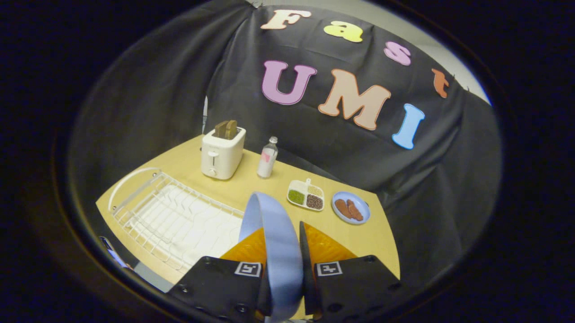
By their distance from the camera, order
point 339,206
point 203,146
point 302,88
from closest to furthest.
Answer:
1. point 203,146
2. point 339,206
3. point 302,88

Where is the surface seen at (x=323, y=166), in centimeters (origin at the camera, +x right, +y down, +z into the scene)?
(21.7, -1.0, 95.1)

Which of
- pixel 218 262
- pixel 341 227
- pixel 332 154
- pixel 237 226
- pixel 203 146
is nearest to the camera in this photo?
pixel 218 262

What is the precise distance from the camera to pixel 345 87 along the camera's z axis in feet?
2.184

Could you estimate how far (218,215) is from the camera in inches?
14.15

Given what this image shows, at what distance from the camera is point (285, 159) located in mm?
996

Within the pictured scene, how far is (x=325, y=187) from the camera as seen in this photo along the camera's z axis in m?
0.713

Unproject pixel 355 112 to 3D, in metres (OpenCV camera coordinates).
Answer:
(0.375, -0.365, 0.731)

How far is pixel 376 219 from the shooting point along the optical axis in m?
0.608

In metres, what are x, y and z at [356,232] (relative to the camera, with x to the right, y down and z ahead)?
(0.262, 0.296, 0.492)

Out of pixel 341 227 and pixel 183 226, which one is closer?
pixel 183 226

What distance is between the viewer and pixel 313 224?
475 millimetres

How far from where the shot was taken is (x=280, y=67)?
0.650 metres

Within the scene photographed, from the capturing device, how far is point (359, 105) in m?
0.705

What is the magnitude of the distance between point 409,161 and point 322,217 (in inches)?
28.68

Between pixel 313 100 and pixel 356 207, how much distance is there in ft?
2.266

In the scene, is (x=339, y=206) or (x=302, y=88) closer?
(x=339, y=206)

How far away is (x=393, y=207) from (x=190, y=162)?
4.394ft

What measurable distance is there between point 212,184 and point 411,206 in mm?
1251

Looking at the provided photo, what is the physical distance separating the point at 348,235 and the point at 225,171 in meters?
0.533

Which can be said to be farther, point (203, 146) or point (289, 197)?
point (289, 197)

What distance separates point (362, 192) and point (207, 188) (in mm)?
798

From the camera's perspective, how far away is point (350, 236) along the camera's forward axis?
0.465 m
